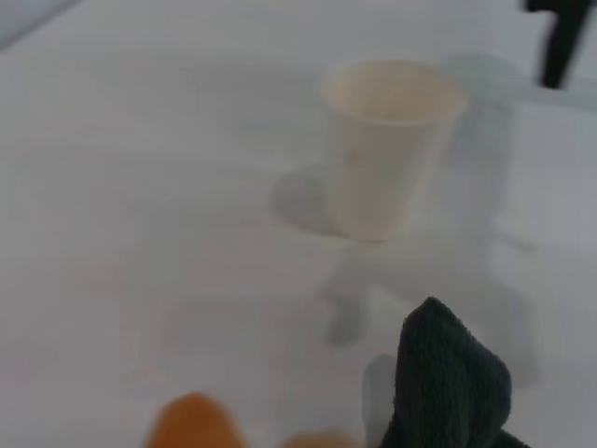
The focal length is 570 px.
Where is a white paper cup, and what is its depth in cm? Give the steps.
Pixel: (395, 109)
Opposite edges: (393, 61), (398, 231)
Size in the image = √((398 − 393)² + (231 − 61)²) = 170 px
Real size ≈ 9.3 cm
Depth = focal length × real size / size in the image = 570 × 9.3 / 170 = 31.2 cm
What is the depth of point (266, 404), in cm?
24.0
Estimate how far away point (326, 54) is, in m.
0.502
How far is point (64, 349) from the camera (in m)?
0.256
